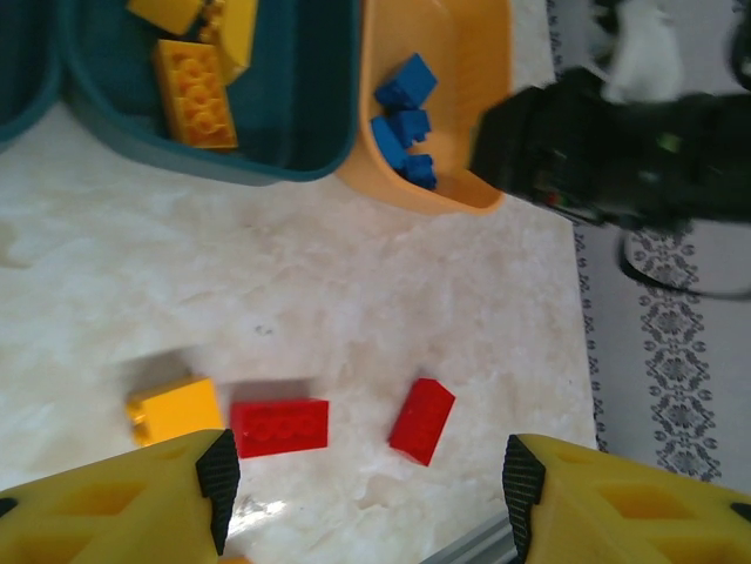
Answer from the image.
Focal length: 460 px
> If a tracker's offset is estimated x minus true x (rightward positive), and it put the estimate on the blue brick at (x=413, y=82) when the truth was the orange lego at (x=189, y=69), is the offset positive or negative?
positive
> In Hebrew reading order, which of the blue brick at (x=413, y=82) or the orange lego at (x=189, y=69) would be read first?
the blue brick
